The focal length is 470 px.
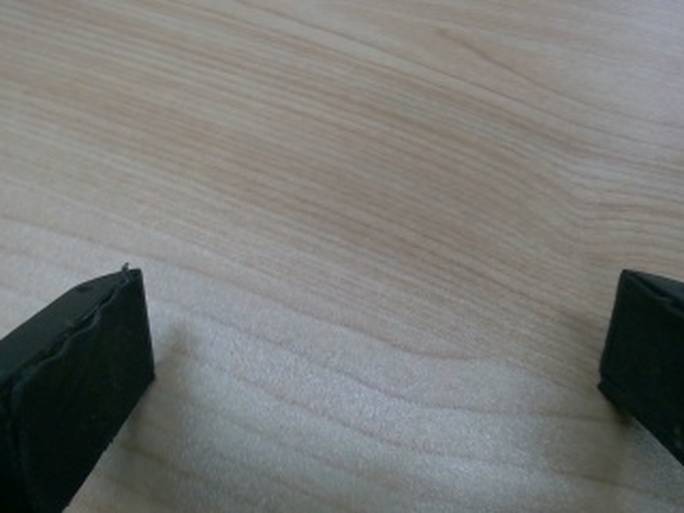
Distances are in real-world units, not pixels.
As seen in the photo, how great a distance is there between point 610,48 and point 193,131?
127mm

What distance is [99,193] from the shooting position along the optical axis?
4.54 inches

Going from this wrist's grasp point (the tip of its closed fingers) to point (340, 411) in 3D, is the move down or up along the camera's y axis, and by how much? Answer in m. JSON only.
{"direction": "down", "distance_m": 0.025}

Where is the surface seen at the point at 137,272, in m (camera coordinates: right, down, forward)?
(-0.035, 0.003, 0.079)

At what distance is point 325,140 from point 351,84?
2.1 centimetres

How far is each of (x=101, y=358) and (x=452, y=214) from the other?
0.083 metres

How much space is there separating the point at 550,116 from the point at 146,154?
0.111m

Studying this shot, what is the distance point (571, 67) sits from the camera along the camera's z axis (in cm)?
13.9

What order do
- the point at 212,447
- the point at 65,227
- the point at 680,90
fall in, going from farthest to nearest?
the point at 680,90 > the point at 65,227 > the point at 212,447

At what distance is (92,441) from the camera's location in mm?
67

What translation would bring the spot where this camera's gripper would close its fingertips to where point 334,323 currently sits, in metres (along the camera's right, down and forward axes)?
(-0.009, 0.008, -0.010)

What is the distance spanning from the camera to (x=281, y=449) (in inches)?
3.58

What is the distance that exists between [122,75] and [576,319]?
0.138 meters

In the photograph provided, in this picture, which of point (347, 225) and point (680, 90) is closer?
point (347, 225)

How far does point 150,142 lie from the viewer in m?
0.123

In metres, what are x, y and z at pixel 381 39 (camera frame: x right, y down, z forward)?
(0.012, -0.066, 0.142)

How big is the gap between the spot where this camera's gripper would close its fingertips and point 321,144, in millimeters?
40

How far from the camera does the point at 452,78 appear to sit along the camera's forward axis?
0.136 m

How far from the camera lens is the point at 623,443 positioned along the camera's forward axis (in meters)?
0.094

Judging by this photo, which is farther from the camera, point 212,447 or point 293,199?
point 293,199

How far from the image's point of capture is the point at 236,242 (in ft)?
0.362

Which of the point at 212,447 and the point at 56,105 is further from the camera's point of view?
the point at 56,105

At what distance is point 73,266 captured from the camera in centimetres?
10.6

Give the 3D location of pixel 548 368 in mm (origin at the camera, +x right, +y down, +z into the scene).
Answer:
(44, 24, 100)

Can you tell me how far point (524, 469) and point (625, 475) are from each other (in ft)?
0.065

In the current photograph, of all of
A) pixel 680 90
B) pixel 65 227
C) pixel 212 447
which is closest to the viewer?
pixel 212 447

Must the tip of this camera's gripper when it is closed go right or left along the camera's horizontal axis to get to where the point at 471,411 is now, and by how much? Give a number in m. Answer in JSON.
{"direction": "right", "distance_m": 0.020}
